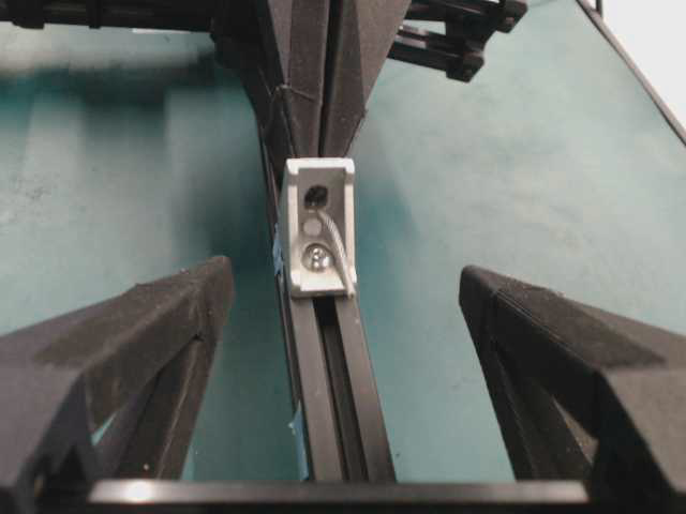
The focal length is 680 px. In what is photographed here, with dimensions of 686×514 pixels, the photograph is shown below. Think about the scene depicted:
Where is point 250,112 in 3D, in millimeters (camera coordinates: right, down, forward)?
(-36, -61, 299)

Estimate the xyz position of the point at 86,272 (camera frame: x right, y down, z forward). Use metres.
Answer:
(-0.083, 0.007, 0.231)

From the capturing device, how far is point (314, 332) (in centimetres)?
18.4

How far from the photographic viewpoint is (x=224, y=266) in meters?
0.17

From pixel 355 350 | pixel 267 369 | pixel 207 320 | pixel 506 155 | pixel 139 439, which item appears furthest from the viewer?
pixel 506 155

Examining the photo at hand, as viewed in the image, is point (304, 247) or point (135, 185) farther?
point (135, 185)

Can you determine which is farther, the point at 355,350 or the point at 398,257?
the point at 398,257

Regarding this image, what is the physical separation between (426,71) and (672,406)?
275 mm

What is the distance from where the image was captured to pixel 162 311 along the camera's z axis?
12.3 centimetres

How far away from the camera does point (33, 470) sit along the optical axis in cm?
8.6

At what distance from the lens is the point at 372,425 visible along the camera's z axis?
16.8cm

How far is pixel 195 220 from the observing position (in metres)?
0.25

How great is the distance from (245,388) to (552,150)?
0.19 meters

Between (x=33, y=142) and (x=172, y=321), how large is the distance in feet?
0.57

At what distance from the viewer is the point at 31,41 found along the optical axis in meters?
0.31

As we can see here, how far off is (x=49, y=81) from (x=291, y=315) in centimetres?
17.9

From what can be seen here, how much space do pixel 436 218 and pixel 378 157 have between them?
0.131 ft

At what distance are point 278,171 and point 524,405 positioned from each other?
0.11 meters

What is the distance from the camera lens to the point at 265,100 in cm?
20.8

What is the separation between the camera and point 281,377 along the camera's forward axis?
0.705ft

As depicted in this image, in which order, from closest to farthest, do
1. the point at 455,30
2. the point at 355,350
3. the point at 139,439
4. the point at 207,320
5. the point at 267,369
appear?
the point at 139,439, the point at 207,320, the point at 355,350, the point at 267,369, the point at 455,30

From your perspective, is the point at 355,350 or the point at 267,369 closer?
the point at 355,350

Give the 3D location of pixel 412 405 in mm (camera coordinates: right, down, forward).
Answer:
(26, 49, 216)
